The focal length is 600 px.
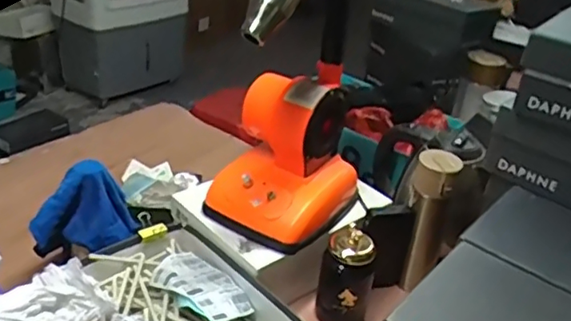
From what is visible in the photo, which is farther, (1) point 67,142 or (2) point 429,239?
(1) point 67,142

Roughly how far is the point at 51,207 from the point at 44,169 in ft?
1.166

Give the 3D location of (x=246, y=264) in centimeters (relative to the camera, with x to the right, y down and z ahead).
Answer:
(-5.4, 14.6, 83.9)

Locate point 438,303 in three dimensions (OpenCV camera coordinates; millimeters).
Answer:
(138, 128, 539)

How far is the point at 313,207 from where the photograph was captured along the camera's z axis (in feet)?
2.919

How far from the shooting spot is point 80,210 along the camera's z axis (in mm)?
859

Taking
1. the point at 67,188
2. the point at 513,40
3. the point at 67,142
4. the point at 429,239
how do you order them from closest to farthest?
the point at 67,188 → the point at 429,239 → the point at 67,142 → the point at 513,40

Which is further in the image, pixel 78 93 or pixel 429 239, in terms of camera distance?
pixel 78 93

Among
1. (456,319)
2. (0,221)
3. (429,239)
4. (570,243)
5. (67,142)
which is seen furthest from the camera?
(67,142)

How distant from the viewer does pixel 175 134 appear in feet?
4.301

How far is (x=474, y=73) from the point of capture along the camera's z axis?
1.228 m

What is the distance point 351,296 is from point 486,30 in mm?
844

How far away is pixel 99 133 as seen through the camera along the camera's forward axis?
4.314 feet

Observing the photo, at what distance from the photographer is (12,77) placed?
2641mm

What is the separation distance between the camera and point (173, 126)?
1347 mm

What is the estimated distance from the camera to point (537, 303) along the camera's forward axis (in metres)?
0.566

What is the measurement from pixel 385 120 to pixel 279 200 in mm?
321

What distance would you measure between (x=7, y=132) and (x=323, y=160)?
1.864 m

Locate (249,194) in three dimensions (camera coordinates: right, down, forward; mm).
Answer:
(-53, 50, 880)

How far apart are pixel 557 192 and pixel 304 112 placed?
342mm

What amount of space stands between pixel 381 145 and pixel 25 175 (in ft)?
2.274

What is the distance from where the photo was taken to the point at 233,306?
2.675 feet

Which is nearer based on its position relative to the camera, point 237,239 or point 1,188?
point 237,239
